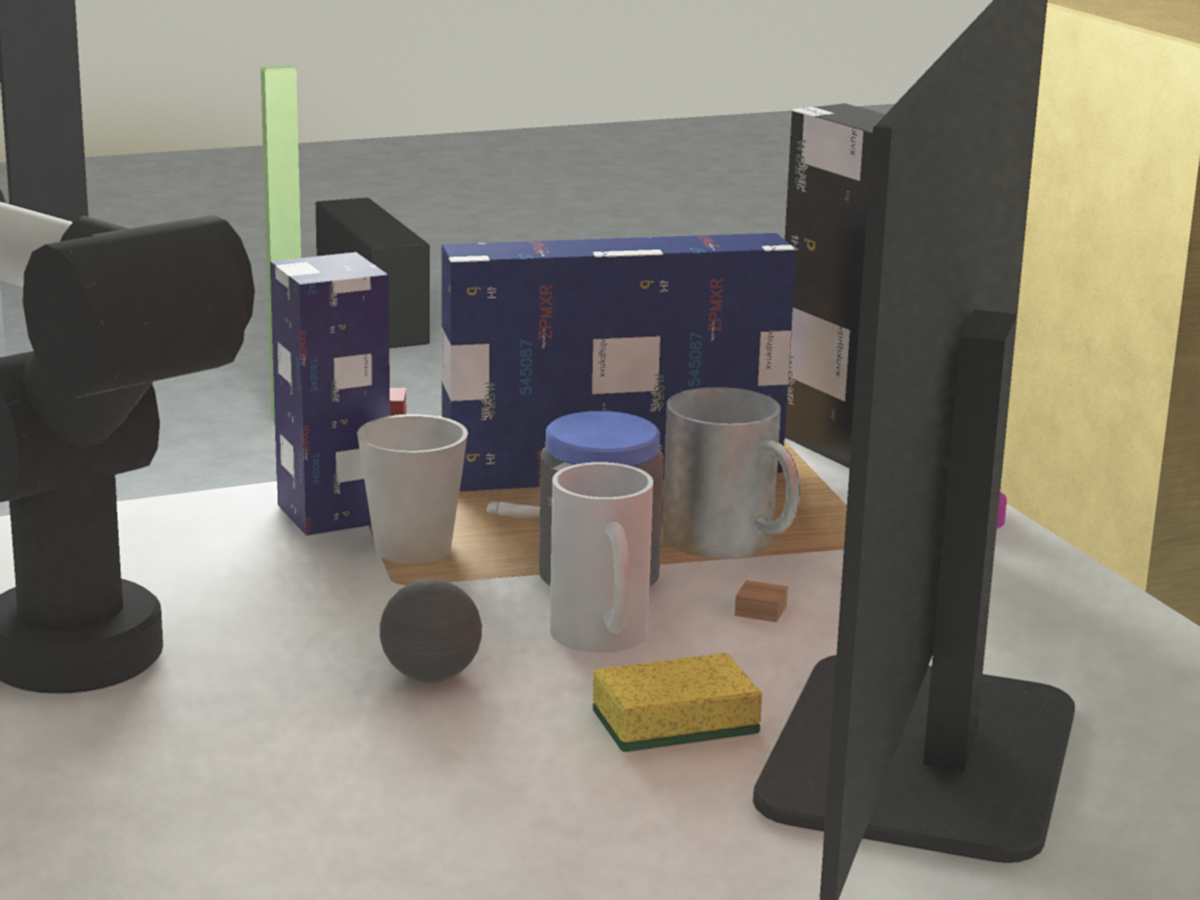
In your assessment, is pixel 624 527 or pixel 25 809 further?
pixel 624 527

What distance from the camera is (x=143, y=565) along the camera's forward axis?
1568 millimetres

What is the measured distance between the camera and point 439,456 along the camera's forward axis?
1547mm

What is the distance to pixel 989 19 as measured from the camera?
1162 mm

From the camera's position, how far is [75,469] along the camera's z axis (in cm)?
134.3

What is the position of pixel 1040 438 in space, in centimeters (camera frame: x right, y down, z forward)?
(61.0, -1.6, 298.8)

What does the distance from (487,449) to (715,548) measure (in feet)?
0.71

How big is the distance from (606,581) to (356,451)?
279mm

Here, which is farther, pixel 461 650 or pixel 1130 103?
pixel 1130 103

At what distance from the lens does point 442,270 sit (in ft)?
5.56

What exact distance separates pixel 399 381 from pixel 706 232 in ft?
4.46

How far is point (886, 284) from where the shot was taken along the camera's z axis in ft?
3.06

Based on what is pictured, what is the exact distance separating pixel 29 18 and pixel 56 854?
3705 millimetres

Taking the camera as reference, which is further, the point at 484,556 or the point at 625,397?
the point at 625,397

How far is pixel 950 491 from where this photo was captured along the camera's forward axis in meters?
1.23

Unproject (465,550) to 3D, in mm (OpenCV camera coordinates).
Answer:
(-100, 75, 1608)

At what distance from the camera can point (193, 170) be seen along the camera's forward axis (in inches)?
228.81
